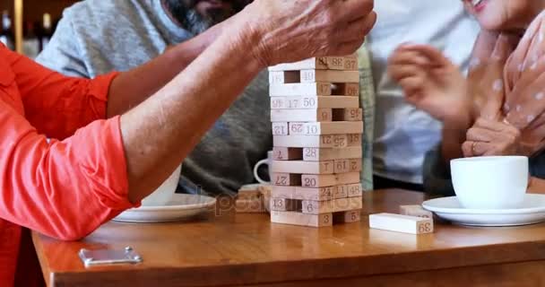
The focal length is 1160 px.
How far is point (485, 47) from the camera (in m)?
1.689
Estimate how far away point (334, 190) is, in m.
1.390
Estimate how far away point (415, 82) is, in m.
1.595
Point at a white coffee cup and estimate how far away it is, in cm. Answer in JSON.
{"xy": [490, 181], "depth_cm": 133.5}
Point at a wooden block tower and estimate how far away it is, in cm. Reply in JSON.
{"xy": [315, 141], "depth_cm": 137.1}
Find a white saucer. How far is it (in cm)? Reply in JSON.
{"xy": [168, 210], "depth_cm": 142.0}
